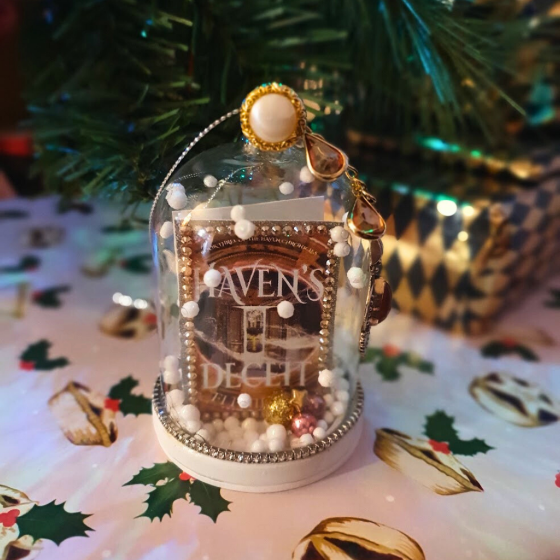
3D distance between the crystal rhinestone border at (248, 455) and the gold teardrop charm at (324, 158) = 8 centimeters
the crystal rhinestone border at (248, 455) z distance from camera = 22 centimeters
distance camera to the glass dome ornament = 23 centimeters
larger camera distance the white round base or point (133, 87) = point (133, 87)
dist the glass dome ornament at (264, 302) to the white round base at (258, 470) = 5 centimeters
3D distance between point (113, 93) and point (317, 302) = 10 centimeters
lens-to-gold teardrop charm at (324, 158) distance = 21 centimeters
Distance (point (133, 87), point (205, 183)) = 6 centimeters
